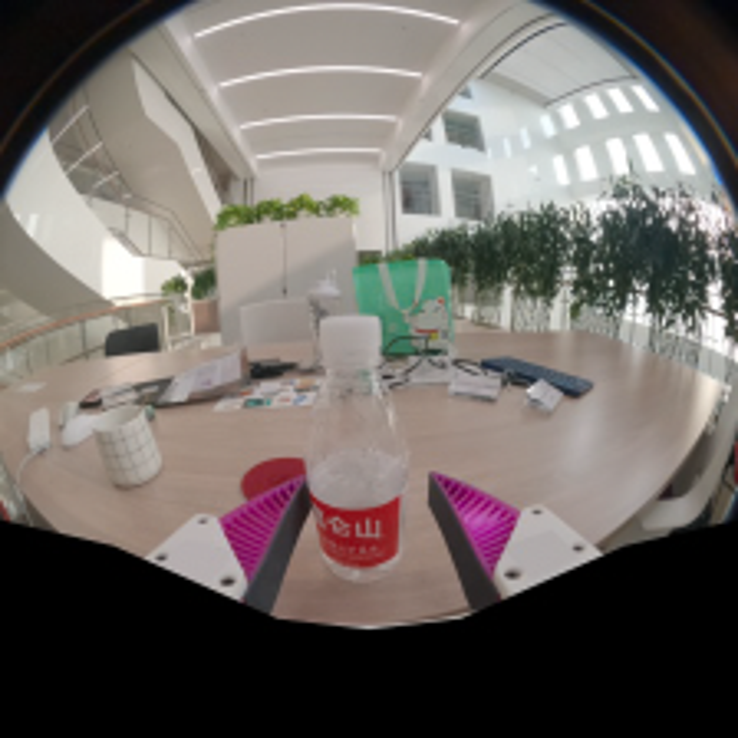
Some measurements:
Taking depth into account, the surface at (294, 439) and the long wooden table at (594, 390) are 58.0 centimetres apart.
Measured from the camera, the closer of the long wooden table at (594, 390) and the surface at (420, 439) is the surface at (420, 439).
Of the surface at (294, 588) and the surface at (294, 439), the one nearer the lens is the surface at (294, 588).
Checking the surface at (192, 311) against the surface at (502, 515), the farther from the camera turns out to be the surface at (192, 311).
